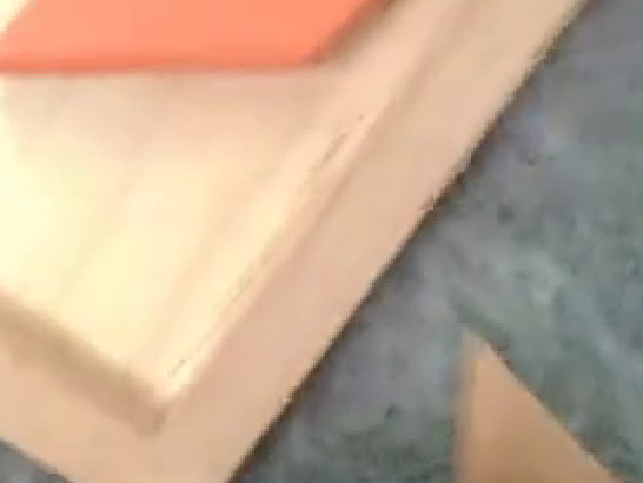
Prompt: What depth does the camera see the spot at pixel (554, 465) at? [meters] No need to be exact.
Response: 0.13 meters.

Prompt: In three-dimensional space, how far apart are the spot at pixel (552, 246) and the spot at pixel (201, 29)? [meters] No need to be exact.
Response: 0.05 meters.

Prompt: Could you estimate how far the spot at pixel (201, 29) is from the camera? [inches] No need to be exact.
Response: 4 inches.

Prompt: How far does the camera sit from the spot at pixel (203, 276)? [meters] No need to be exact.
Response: 0.12 meters.

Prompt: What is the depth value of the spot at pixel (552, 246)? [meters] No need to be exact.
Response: 0.13 meters.

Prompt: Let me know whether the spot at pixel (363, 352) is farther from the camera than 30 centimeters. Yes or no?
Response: No.

